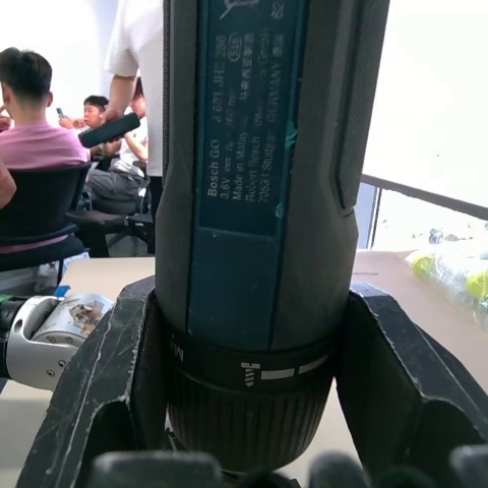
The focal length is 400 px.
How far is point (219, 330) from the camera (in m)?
0.070
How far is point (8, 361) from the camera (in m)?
0.260
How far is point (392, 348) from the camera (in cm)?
6.3
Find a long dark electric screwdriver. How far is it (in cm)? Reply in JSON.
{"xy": [256, 231], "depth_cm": 6.3}
